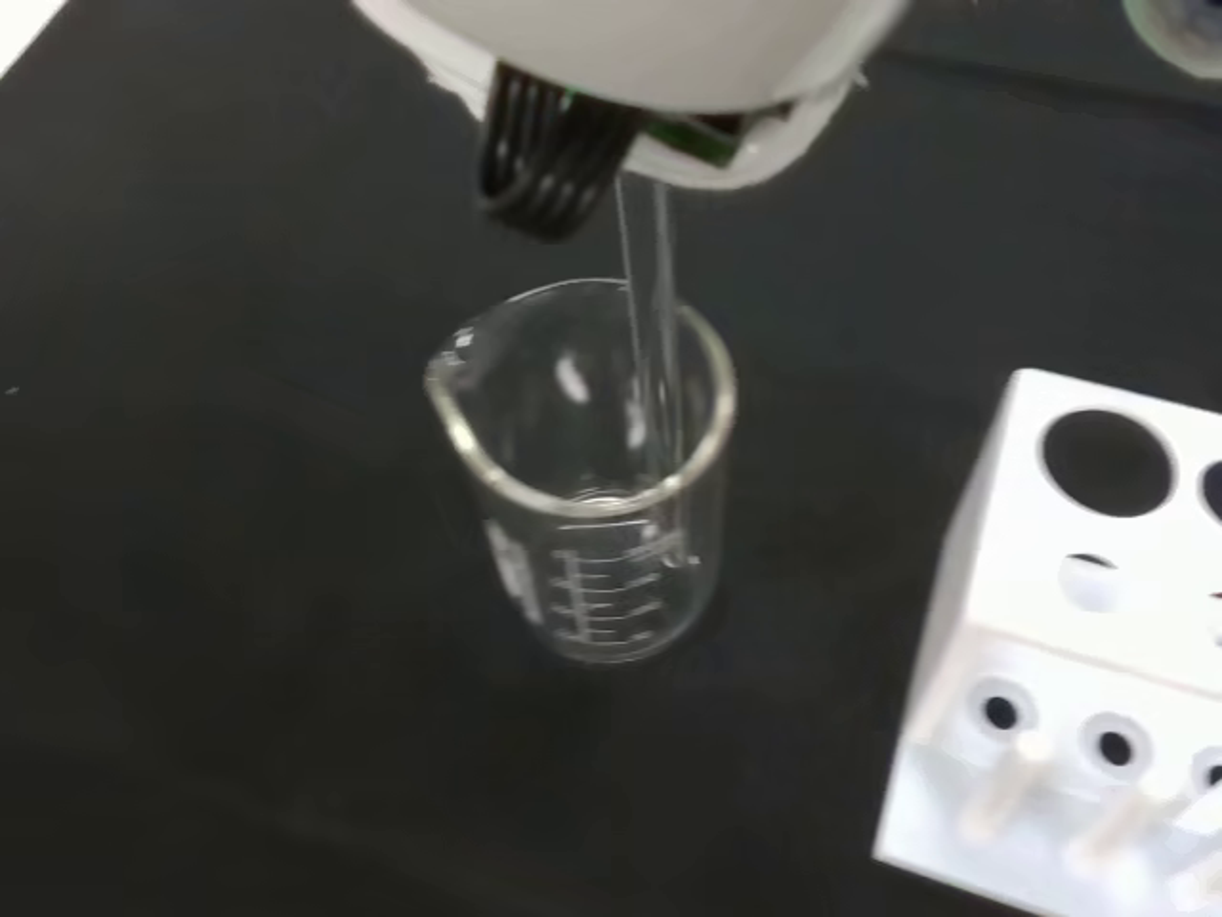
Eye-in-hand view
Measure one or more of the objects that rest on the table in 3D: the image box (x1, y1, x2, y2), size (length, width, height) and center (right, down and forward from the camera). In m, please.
1. clear glass beaker: [426, 281, 737, 663]; [0.066, 0.065, 0.098]; [-0.003, 0.009, 0.315] m

